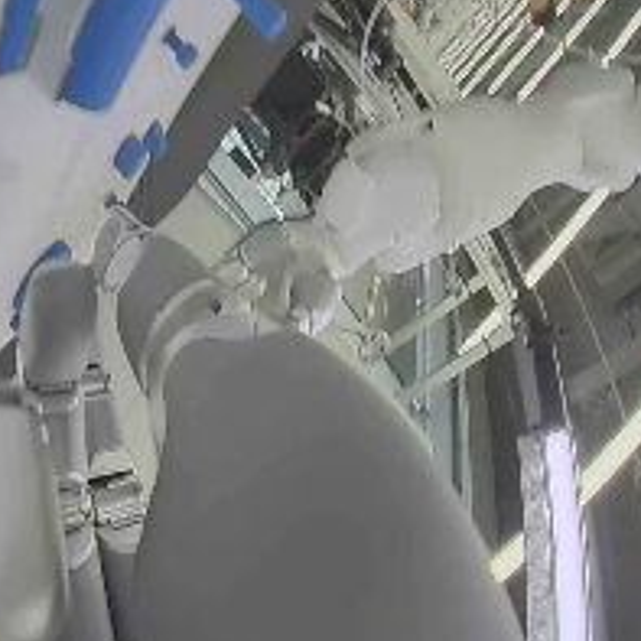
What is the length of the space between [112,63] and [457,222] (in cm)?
35.8

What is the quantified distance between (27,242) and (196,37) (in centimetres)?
16.5

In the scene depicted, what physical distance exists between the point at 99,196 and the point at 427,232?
0.304m

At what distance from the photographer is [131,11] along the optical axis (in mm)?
132

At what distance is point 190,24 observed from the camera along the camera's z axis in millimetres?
253

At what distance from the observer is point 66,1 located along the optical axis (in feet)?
0.381

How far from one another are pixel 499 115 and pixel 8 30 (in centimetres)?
44.2

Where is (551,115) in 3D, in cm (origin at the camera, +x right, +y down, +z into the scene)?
(25.6, -17.8, 44.5)

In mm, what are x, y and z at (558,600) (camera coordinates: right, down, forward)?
(386, 319, 588)

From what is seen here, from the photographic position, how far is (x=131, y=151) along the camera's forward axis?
28.3 centimetres

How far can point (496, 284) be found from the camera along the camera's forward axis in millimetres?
1379

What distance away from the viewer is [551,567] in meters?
0.615

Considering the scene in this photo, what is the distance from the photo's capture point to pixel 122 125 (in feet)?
0.885

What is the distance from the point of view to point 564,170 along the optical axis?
46.2 centimetres

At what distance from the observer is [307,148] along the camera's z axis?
1.832 m

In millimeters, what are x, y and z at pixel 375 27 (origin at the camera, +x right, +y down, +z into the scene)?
(121, -430, 770)
